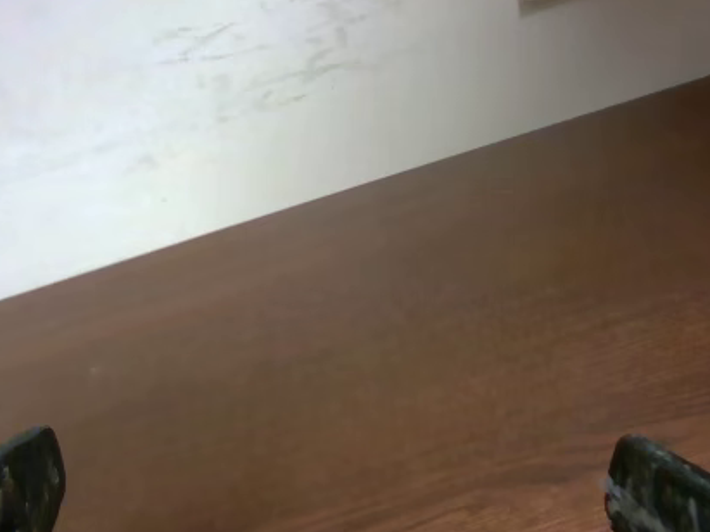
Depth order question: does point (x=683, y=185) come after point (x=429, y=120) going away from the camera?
No.
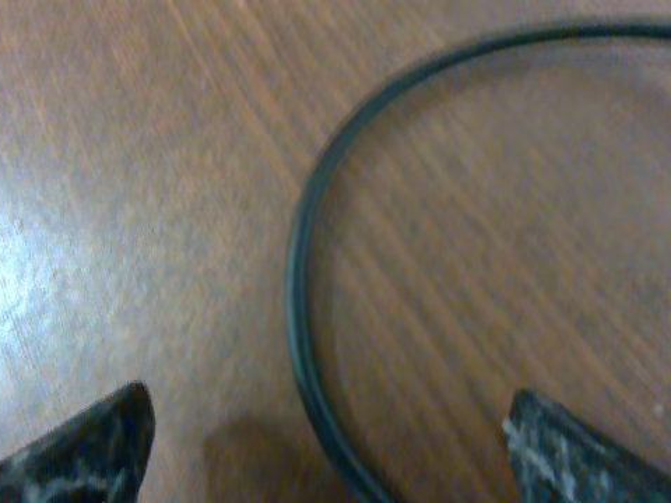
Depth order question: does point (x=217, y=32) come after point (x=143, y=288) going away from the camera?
Yes.
